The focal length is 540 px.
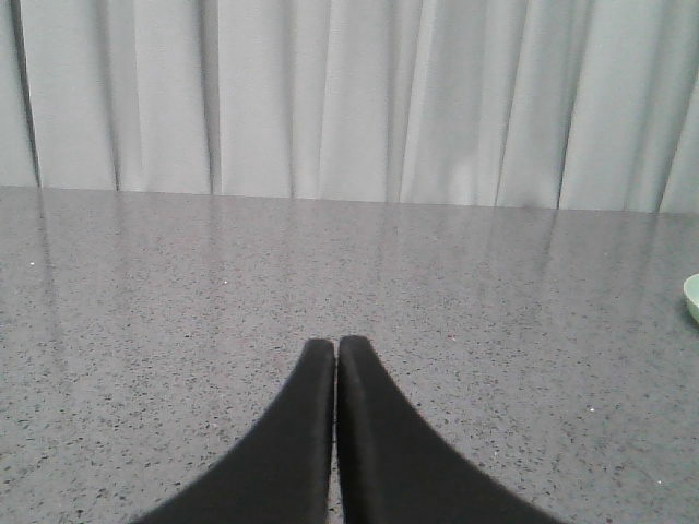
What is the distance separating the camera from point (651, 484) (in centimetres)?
27.4

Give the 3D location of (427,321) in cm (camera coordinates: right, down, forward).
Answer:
(7.4, 6.9, 43.4)

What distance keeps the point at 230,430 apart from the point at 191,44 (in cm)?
56.2

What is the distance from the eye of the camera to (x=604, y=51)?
72.6 centimetres

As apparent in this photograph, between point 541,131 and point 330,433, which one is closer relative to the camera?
point 330,433

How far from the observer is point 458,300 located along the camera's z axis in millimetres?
476

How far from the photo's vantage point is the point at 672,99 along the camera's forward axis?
0.758 meters

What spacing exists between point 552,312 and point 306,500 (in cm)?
44.4

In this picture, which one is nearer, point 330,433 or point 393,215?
point 330,433

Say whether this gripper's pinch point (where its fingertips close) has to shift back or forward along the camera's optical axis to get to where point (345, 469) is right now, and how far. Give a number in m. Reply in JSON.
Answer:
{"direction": "back", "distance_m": 0.026}

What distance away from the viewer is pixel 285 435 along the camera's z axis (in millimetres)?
78

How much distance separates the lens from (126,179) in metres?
0.779

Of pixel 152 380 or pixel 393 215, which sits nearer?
pixel 152 380

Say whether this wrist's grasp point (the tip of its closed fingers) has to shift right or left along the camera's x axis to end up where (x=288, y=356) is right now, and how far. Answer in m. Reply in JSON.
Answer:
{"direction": "left", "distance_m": 0.033}

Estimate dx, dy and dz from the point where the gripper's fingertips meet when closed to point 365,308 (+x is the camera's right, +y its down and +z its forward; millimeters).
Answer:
(25, 31, 332)

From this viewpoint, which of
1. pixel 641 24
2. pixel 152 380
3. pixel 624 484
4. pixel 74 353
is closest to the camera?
pixel 624 484

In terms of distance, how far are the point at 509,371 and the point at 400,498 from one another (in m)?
0.333

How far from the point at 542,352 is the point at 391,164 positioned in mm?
430

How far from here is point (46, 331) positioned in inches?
15.39

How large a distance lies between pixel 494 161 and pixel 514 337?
42.1 centimetres

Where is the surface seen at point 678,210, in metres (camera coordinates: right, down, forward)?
(0.509, -0.038, 0.804)

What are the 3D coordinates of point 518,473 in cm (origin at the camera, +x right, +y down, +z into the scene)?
(9.4, 12.3, 27.9)

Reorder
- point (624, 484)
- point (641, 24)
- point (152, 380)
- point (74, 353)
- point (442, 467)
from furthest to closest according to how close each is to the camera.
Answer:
point (641, 24), point (74, 353), point (152, 380), point (624, 484), point (442, 467)

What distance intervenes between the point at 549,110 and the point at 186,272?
54.5cm

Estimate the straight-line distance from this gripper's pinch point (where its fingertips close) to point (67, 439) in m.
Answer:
0.231

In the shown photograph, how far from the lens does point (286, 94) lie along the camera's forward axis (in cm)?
74.2

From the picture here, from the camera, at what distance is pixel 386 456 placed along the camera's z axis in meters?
0.072
